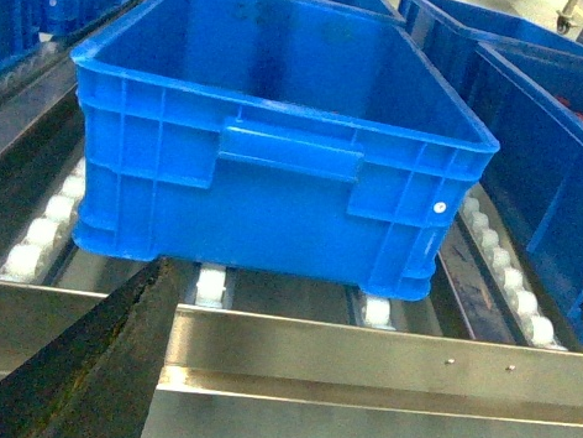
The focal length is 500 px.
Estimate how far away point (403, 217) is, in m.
0.399
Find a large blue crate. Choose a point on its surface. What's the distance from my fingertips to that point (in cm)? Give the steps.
Where the fingertips would meet: at (374, 277), depth ≈ 10.1 cm
Large blue crate: at (278, 124), depth ≈ 34.8 cm
Ahead = object depth - fingertip depth = 34.8 - 10.1 = 24.7 cm
Right of the fingertips ≈ -4.5 cm
Down from the fingertips ≈ -5.2 cm
Straight-line distance = √(ahead² + right² + down²) = √(24.7² + (-4.5)² + (-5.2)²) = 25.6 cm
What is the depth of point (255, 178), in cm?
36.9
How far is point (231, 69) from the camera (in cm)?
75.2
